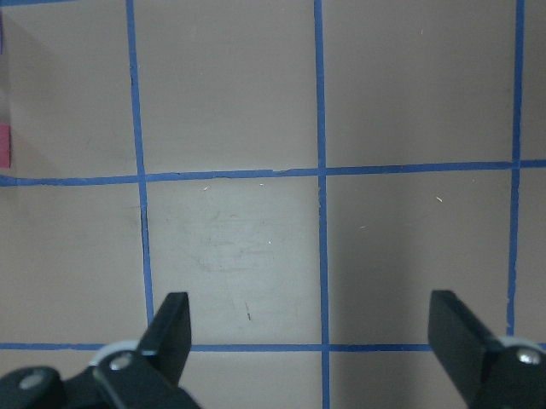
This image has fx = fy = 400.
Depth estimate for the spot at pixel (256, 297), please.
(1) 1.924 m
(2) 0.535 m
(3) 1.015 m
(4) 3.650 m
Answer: 2
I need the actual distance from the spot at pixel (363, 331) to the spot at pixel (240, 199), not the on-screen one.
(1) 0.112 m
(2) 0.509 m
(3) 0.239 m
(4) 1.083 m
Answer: 3
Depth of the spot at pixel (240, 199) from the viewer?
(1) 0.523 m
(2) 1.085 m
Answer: 1
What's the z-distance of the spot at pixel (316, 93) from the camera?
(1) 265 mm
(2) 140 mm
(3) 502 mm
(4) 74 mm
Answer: 3
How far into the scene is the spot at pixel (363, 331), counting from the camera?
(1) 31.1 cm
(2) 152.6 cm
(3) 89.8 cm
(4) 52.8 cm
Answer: 4
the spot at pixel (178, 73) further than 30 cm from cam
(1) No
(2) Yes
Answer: 2
